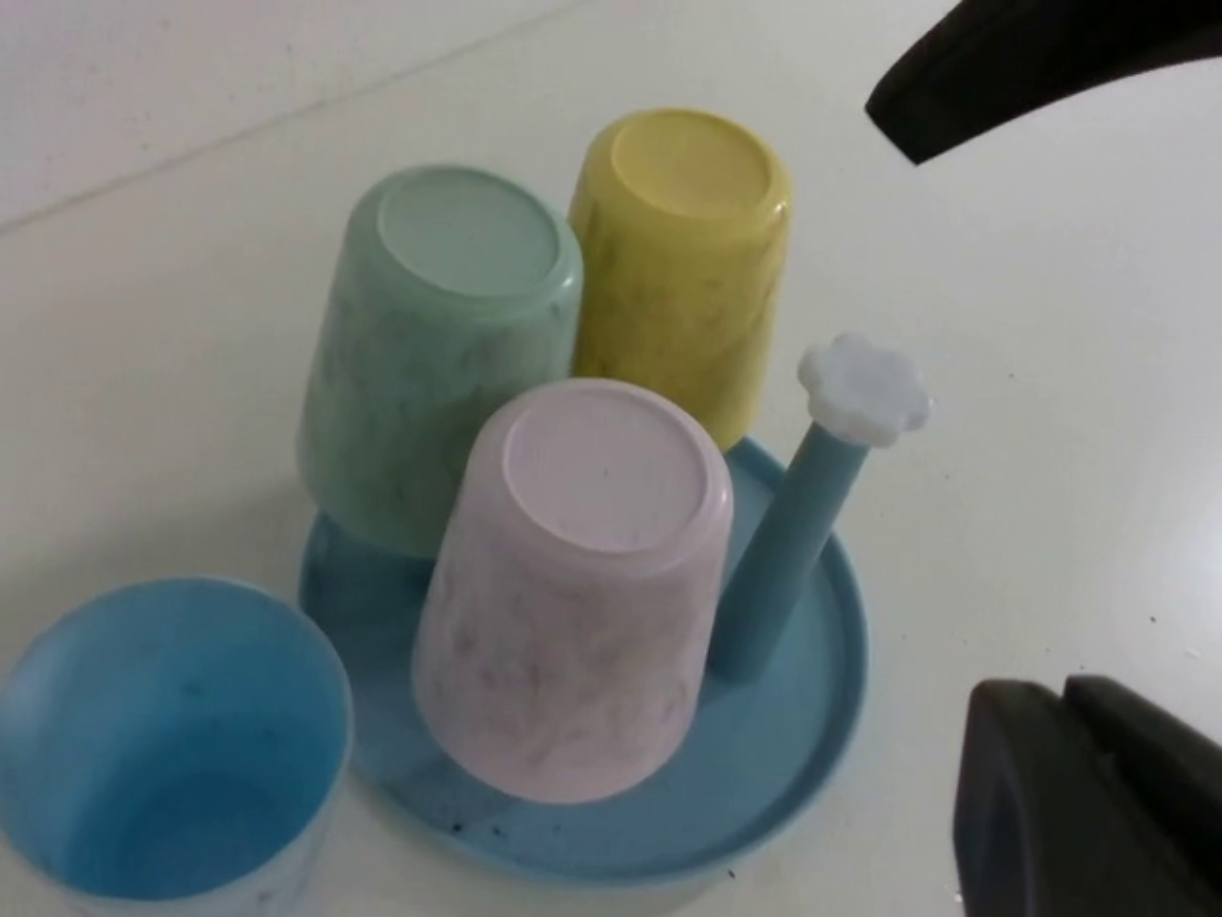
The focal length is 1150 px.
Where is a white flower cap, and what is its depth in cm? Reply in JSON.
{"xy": [867, 392], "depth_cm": 30.0}
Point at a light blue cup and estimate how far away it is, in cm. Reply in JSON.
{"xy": [176, 721], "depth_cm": 32.6}
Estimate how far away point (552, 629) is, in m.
0.267
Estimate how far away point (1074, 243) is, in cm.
59.0
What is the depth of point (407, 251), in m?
0.298
